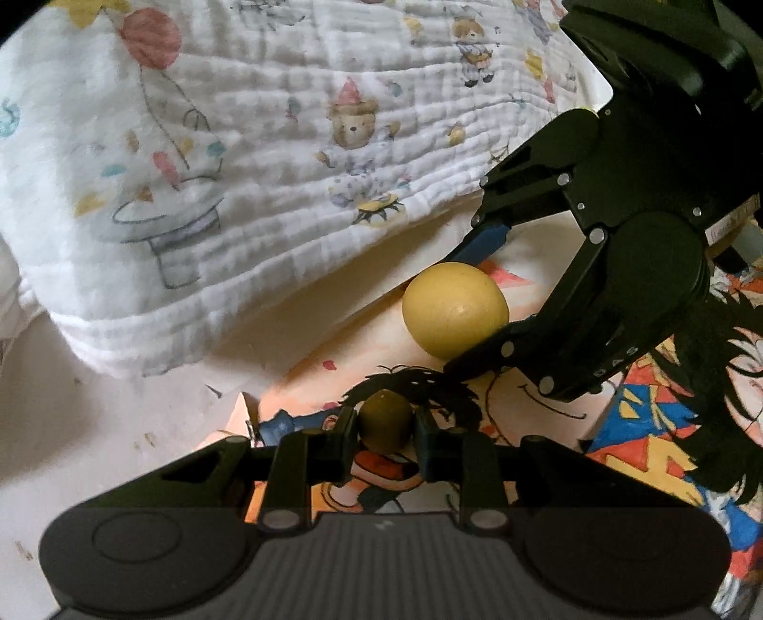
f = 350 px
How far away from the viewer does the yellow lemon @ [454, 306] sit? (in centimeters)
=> 17.3
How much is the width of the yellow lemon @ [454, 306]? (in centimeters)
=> 5.3
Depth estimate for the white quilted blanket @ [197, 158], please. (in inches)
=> 3.3
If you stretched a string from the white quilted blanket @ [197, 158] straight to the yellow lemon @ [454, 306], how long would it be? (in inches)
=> 5.2
